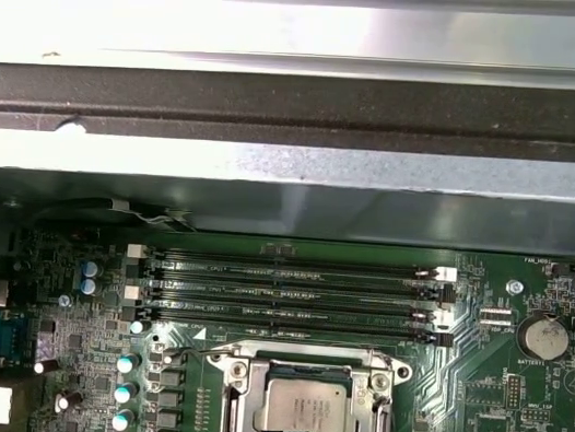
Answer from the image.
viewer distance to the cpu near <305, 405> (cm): 21
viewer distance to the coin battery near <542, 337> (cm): 21
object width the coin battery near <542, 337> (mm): 22
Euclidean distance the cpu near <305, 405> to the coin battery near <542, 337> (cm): 12
